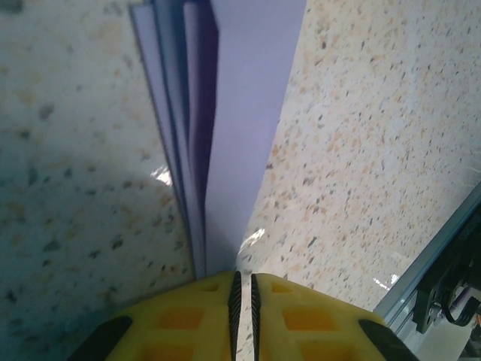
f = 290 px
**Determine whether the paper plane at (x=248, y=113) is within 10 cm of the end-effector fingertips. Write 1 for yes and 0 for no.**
1

